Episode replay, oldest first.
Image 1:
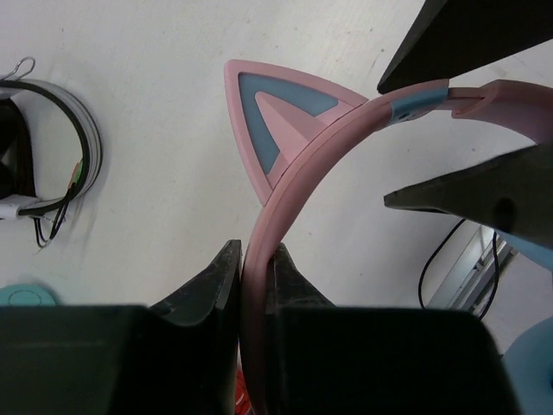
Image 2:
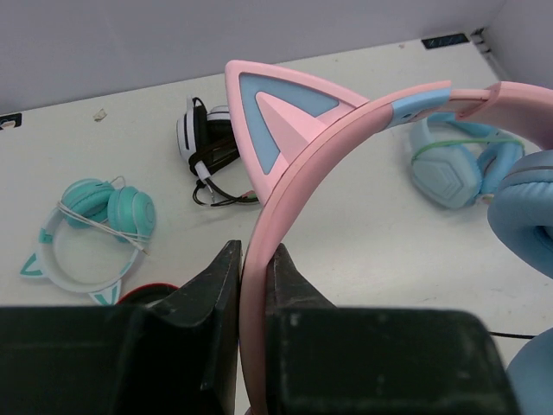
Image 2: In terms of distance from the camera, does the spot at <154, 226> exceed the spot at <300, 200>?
yep
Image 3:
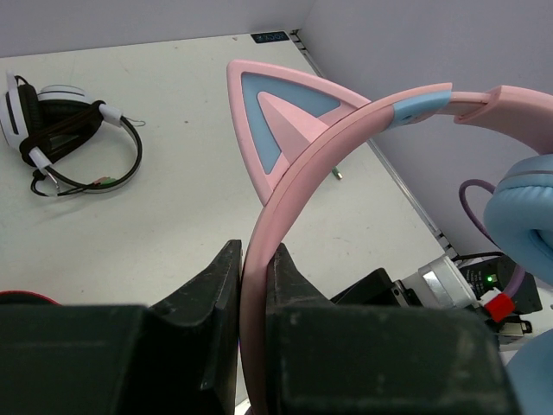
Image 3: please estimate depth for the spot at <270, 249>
4.5 in
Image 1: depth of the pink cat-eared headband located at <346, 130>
4.6 in
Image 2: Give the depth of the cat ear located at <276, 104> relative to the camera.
4.7 in
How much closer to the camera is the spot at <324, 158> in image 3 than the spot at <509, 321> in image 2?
15.9 in
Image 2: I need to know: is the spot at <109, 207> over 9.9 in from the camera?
yep
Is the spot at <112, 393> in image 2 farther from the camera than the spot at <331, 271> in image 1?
nope
